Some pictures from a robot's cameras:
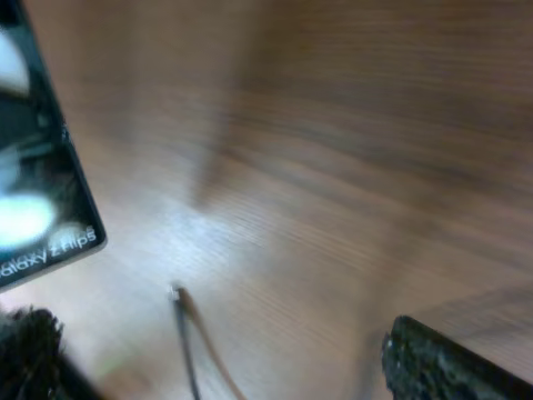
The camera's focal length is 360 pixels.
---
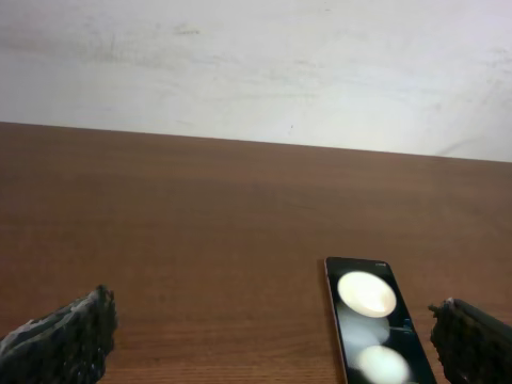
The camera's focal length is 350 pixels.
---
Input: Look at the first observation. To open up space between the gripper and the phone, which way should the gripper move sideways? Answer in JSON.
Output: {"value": "right"}
